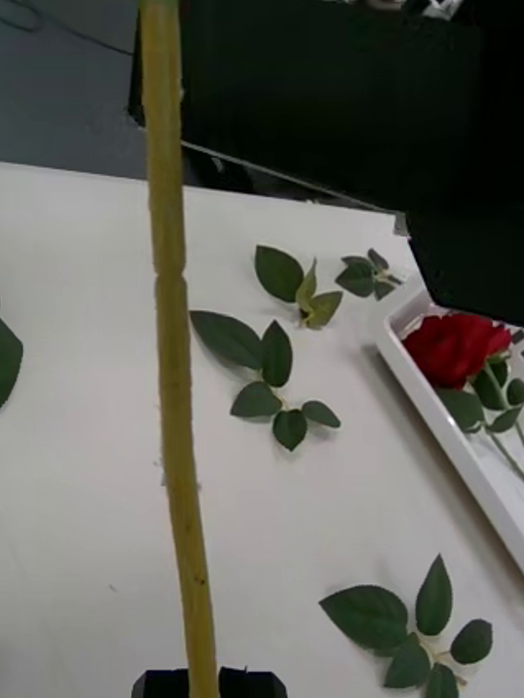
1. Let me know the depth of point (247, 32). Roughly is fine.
0.10 meters
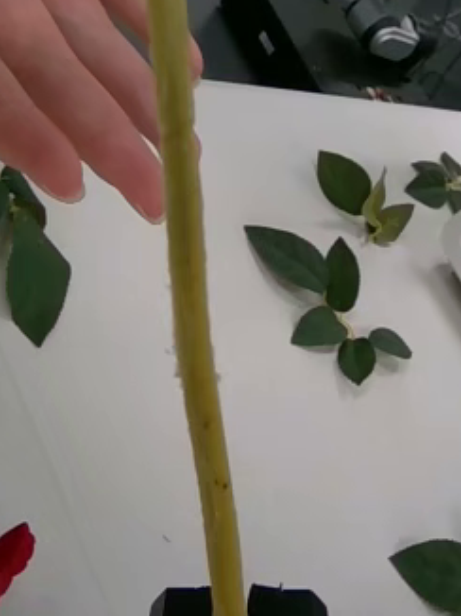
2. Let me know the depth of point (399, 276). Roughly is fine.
0.67 meters
